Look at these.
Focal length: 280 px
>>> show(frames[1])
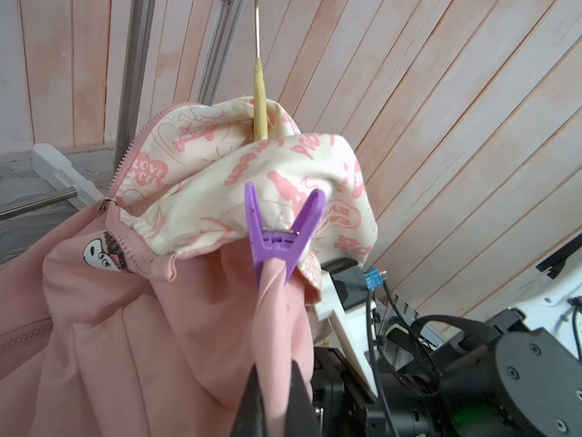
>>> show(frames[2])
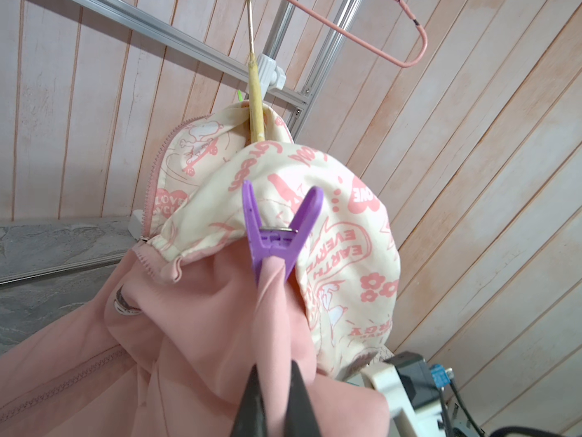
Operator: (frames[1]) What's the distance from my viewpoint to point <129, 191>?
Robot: about 203 millimetres
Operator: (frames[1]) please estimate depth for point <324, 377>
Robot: about 215 millimetres
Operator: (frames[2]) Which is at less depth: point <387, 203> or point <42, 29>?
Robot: point <42, 29>
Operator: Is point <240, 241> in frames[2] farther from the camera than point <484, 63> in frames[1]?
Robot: no
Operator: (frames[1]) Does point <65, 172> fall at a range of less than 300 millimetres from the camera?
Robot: no
